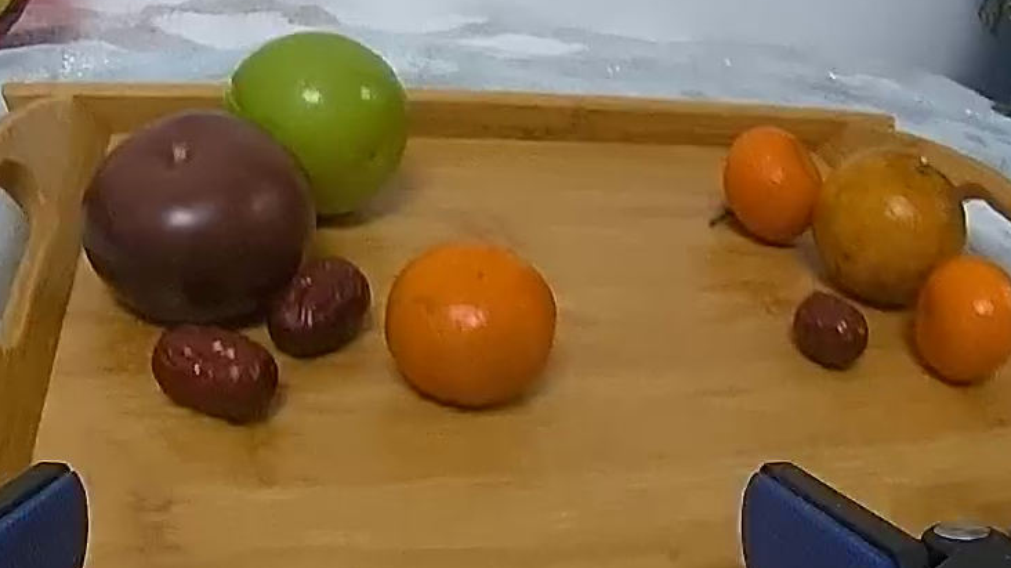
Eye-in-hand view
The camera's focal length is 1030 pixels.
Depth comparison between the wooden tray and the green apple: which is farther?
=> the green apple
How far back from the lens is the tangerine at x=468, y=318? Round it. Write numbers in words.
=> ten inches
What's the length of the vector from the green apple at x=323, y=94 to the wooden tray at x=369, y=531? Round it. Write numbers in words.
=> six inches
